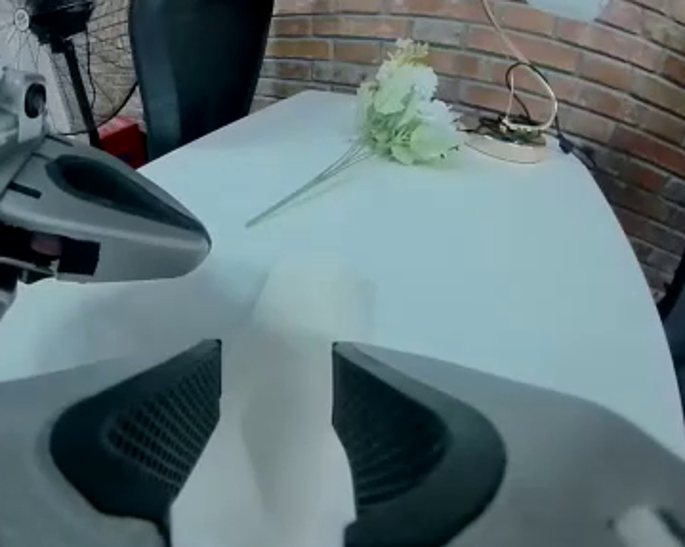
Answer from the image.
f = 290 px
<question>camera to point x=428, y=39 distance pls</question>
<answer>Approximately 0.492 m.</answer>
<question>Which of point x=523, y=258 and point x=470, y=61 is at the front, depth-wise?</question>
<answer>Going with point x=523, y=258.</answer>
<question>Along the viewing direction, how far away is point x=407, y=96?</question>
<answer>About 0.312 m from the camera.</answer>
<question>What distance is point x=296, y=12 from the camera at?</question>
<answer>Roughly 0.527 m from the viewpoint.</answer>
